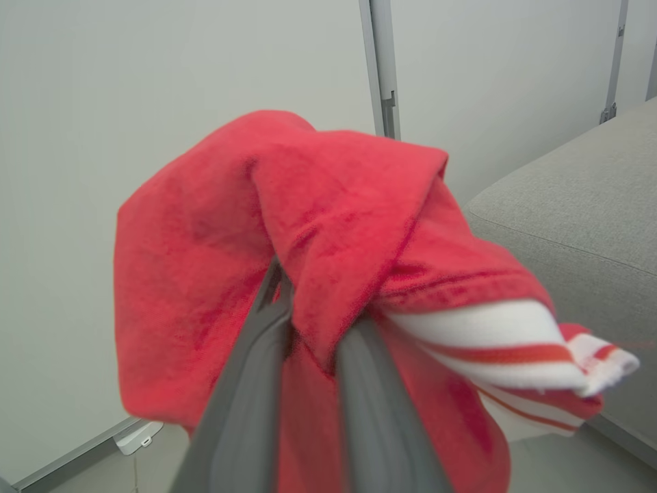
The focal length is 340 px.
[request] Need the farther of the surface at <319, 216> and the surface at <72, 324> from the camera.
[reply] surface at <72, 324>
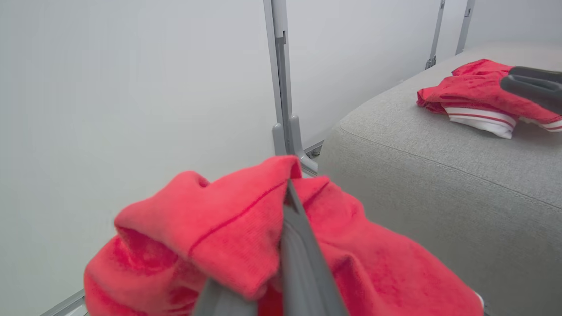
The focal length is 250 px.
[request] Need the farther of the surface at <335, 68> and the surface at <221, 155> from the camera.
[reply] surface at <335, 68>
